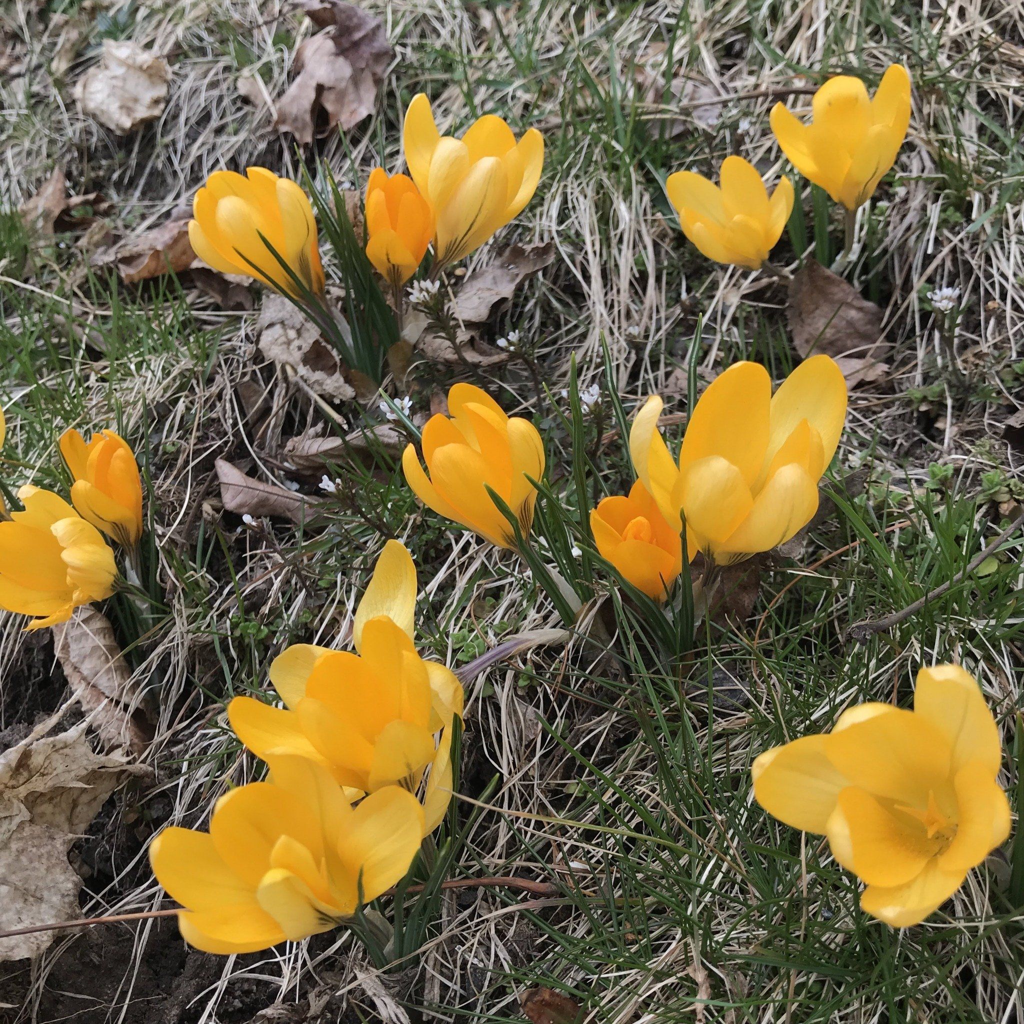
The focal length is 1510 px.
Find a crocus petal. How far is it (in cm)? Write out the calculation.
Pixel: (893, 756)
Endpoints: (828, 743), (948, 767)
Size in pixels = sqrt((948 - 828)^2 + (767 - 743)^2) = 122 px
True size ≈ 2.6 cm
Distance from the camera = focal length * true size / size in pixels = 1510 * 2.6 / 122 = 32.2 cm
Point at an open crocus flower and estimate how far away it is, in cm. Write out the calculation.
Pixel: (365, 700)
Endpoints: (340, 782), (408, 553)
Size in pixels = sqrt((408 - 340)^2 + (782 - 553)^2) = 239 px
True size ≈ 5.6 cm
Distance from the camera = focal length * true size / size in pixels = 1510 * 5.6 / 239 = 35.4 cm
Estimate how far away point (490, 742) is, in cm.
44.9
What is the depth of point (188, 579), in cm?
50.0
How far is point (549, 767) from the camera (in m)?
0.435
